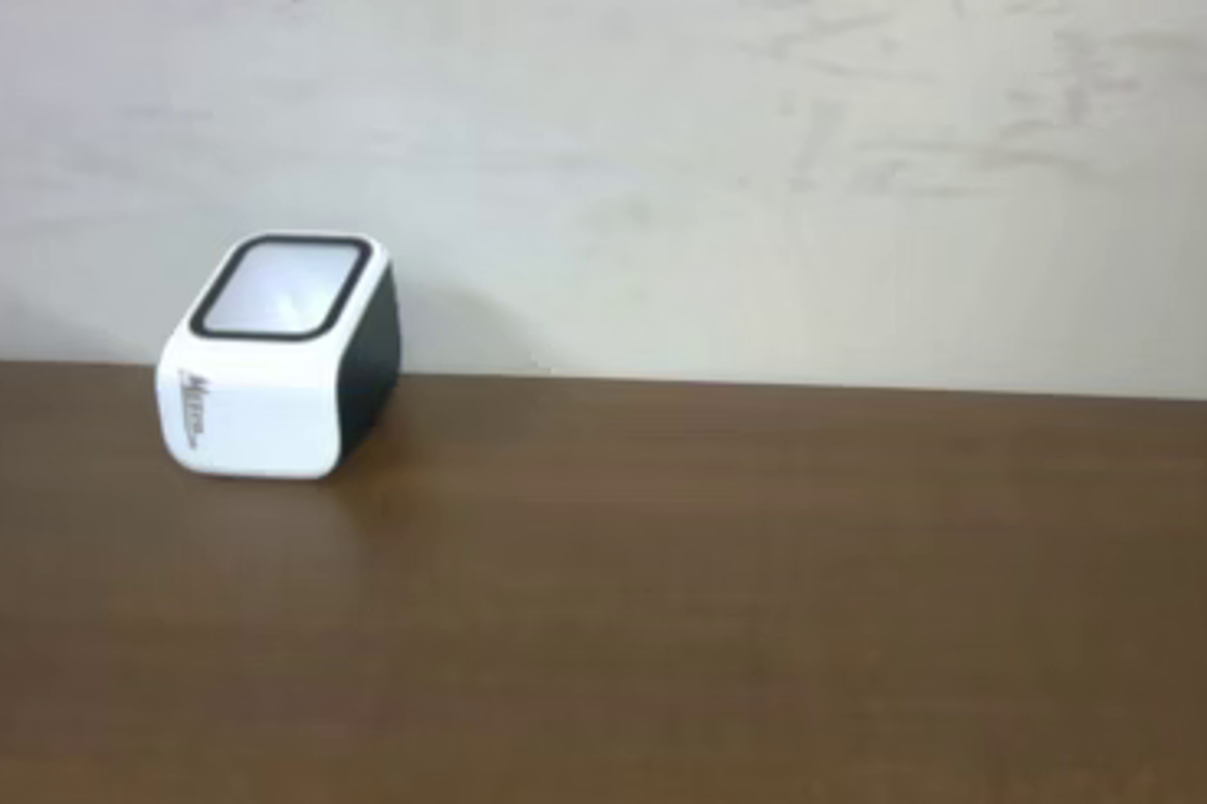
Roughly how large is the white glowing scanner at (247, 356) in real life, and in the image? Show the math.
Actual size: about 11.6 cm
Edge pixels: (162, 356), (398, 356)
Apparent size = 398 - 162 = 236 px
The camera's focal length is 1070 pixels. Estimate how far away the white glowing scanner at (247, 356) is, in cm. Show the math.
Distance from the camera = focal length * actual size / apparent size = 1070 * 11.6 / 236 = 52.6 cm
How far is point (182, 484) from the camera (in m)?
0.517
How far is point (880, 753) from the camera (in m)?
0.358
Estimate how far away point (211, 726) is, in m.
0.366
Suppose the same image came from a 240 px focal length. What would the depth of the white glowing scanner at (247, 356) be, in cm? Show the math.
Distance from the camera = focal length * actual size / apparent size = 240 * 11.6 / 236 = 11.8 cm
